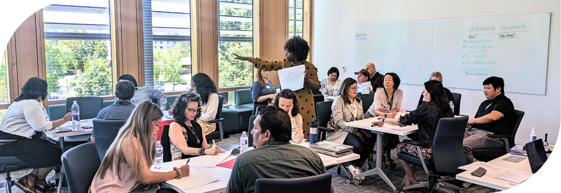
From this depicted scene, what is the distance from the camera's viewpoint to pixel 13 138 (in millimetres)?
3848

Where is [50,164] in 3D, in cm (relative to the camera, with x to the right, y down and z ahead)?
(-240, 71, 397)

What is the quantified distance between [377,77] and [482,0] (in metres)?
2.14

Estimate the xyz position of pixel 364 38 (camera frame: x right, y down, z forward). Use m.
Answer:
(1.81, -1.24, 8.16)

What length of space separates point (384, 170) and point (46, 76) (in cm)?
534

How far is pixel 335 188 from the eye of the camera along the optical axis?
439cm

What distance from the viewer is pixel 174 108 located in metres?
3.51

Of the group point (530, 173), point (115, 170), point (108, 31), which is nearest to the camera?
point (115, 170)

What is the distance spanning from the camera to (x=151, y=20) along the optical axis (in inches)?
276

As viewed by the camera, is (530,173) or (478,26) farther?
(478,26)

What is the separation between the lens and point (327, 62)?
29.9 ft

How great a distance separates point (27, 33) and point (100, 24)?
3.55ft

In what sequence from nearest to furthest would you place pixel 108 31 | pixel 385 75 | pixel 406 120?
1. pixel 406 120
2. pixel 385 75
3. pixel 108 31

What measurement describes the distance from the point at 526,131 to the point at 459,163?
323 cm

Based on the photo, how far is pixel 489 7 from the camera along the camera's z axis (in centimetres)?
631

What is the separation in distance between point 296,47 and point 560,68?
172 inches

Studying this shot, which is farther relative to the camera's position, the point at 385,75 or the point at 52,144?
the point at 385,75

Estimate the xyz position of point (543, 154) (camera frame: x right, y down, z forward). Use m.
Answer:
(1.72, 0.38, 2.49)

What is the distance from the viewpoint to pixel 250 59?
404 centimetres

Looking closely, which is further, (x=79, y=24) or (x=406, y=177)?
(x=79, y=24)

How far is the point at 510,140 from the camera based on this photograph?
4.29 meters

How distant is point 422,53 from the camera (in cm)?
723

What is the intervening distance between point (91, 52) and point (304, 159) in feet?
18.2
